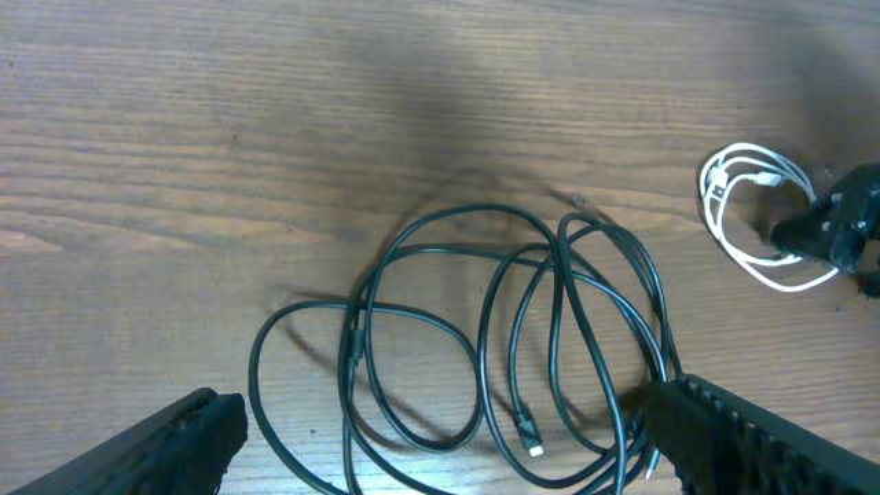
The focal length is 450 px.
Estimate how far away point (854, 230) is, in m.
0.264
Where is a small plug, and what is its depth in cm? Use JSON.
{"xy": [527, 426], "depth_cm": 27.8}
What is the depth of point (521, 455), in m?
0.279
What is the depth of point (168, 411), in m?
0.077
